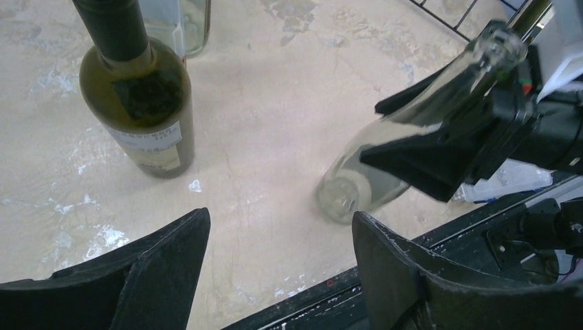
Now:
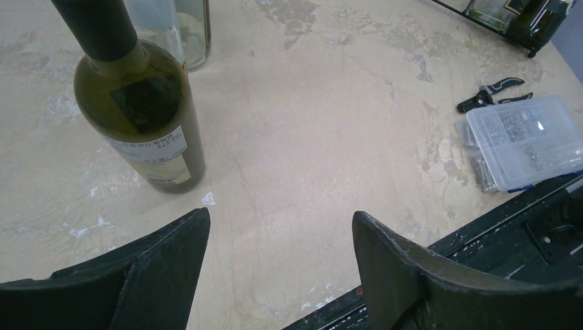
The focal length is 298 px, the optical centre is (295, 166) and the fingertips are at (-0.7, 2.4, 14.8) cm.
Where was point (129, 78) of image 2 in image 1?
[136, 76]
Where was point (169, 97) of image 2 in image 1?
[171, 95]
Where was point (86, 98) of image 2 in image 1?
[90, 88]
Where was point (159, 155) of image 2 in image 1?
[154, 145]
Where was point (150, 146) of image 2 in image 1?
[148, 138]
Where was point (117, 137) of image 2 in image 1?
[117, 127]
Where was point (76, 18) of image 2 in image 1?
[97, 25]
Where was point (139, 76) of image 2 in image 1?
[145, 75]
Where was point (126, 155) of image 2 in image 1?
[124, 142]
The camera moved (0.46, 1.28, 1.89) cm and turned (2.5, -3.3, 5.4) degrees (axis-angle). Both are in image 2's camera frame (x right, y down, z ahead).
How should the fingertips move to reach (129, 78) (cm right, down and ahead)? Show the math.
In image 1: (136, 76)
Lens distortion: small
Corrected for the turn = (136, 76) rotated by (-2.5, 3.3, -5.4) degrees = (152, 106)
Shift in y = 106 − 78 = 28 px
Pixels from centre = 106 − 166 = -60 px
Depth = (focal length × move down − pixels from centre × move ahead) ÷ shift = (298 × 1.28 − (-60) × 1.89) ÷ 28 = (381.44 − (-113.4)) ÷ 28 = 494.84 ÷ 28 = 17.7 cm
Right of the camera = (x − centre x) × depth ÷ focal length = (129 − 295) × 17.7 ÷ 298 = -9.9 cm
Down from the camera = (y − centre y) × depth ÷ focal length = (78 − 166) × 17.7 ÷ 298 = -5.2 cm
Offset = (right, down, depth) − fingertips = (-9.9, -5.2, 17.7) − (-0.7, 2.4, 14.8) = (-9.2, -7.6, 2.9) cm
Would closing now pinch that exact spot? no
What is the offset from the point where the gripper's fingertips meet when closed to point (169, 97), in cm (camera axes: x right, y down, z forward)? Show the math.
In image 1: (171, 95)
Lens distortion: small
Corrected for the turn = (171, 95) rotated by (-2.5, 3.3, -5.4) degrees = (186, 121)
Shift in y = 121 − 97 = 24 px
Pixels from centre = 121 − 166 = -45 px
Depth = (focal length × move down − pixels from centre × move ahead) ÷ shift = (298 × 1.28 − (-45) × 1.89) ÷ 24 = (381.44 − (-85.05)) ÷ 24 = 466.49 ÷ 24 = 19.4 cm
Right of the camera = (x − centre x) × depth ÷ focal length = (169 − 295) × 19.4 ÷ 298 = -8.2 cm
Down from the camera = (y − centre y) × depth ÷ focal length = (97 − 166) × 19.4 ÷ 298 = -4.5 cm
Offset = (right, down, depth) − fingertips = (-8.2, -4.5, 19.4) − (-0.7, 2.4, 14.8) = (-7.5, -6.9, 4.6) cm
Would closing now pinch that exact spot? no
